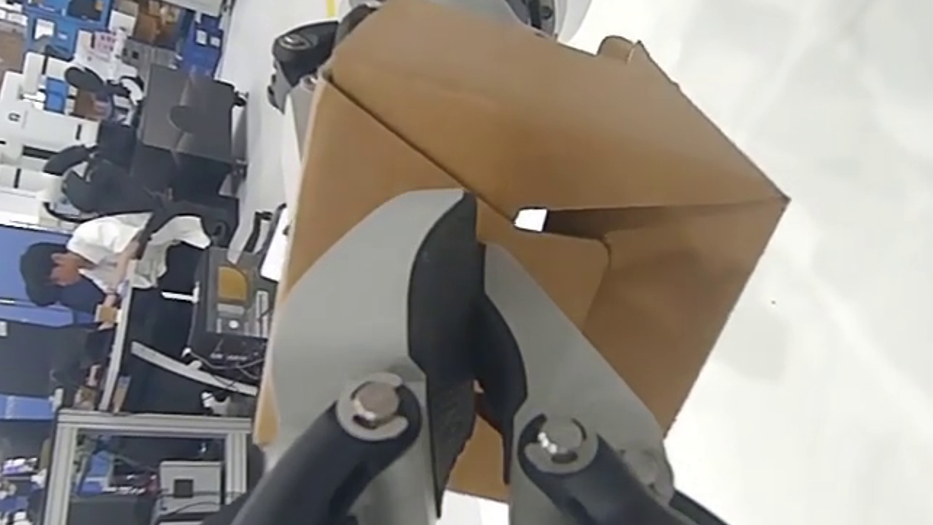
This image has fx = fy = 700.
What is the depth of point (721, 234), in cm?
14.5
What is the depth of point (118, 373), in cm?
300.0
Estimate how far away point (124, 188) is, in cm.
372.7
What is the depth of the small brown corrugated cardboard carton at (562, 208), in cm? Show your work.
Actual span ~ 9.5 cm
Edge pixels: (310, 128), (752, 268)
Span in pixels = sqrt((752 - 310)**2 + (268 - 128)**2) = 464 px
Depth = focal length * actual span / span in pixels = 700 * 9.5 / 464 = 14.3 cm
